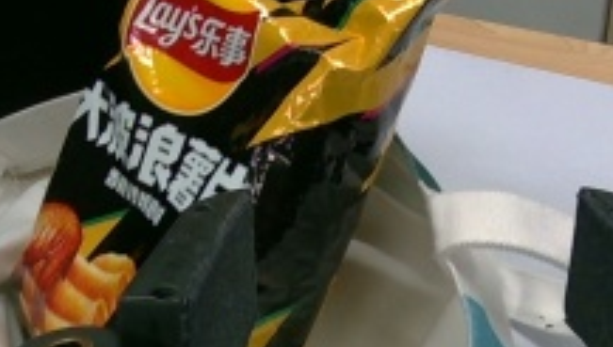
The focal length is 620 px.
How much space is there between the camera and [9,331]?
9.72 inches

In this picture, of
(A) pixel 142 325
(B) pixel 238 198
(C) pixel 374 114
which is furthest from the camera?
(C) pixel 374 114

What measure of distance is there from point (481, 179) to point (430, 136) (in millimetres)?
54

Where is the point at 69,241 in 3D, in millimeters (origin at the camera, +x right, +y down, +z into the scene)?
(-88, 26, 237)

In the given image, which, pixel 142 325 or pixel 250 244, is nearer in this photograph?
pixel 142 325

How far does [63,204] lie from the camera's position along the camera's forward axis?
0.799ft

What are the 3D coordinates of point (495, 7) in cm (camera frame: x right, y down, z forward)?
(48.7, -42.6, 154.8)

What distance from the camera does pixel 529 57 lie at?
48.5 centimetres

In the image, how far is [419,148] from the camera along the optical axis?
1.256ft

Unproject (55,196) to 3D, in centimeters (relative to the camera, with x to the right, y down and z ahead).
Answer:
(-9.7, 0.9, 24.7)

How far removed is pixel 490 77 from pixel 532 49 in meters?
0.086

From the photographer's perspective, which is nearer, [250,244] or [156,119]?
[250,244]

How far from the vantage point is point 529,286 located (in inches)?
10.68

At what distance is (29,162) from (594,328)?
325mm

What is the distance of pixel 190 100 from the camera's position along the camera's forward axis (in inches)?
8.43

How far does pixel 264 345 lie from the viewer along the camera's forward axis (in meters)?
0.199

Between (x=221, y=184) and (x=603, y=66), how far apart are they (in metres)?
0.377

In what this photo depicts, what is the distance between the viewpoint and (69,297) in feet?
0.747

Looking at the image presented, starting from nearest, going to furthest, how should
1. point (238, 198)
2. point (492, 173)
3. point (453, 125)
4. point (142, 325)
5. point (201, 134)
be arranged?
point (142, 325)
point (238, 198)
point (201, 134)
point (492, 173)
point (453, 125)

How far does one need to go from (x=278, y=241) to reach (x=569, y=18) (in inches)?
57.56

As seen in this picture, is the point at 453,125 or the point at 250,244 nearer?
the point at 250,244

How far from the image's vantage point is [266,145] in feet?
0.608

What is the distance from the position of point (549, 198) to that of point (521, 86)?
0.124 meters
